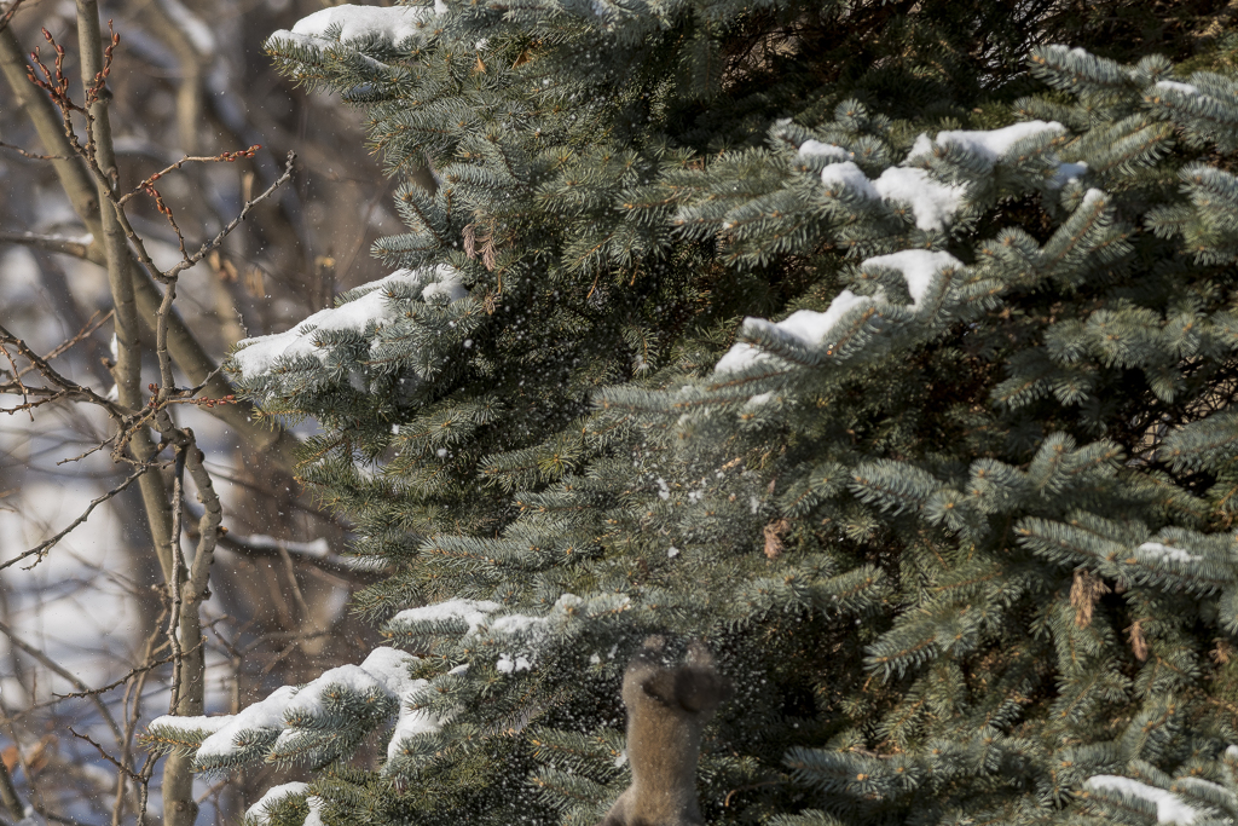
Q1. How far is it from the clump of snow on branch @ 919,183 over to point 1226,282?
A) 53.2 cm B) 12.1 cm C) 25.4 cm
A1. C) 25.4 cm

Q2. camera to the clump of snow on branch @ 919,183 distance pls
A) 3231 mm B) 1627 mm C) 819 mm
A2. C) 819 mm

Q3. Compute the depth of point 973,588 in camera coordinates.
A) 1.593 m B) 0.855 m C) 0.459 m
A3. B) 0.855 m

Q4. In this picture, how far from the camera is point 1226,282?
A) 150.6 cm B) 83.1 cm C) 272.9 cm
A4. B) 83.1 cm

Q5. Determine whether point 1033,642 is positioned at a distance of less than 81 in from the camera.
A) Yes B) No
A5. A) Yes

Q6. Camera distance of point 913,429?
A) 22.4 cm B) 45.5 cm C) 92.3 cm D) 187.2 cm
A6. C) 92.3 cm

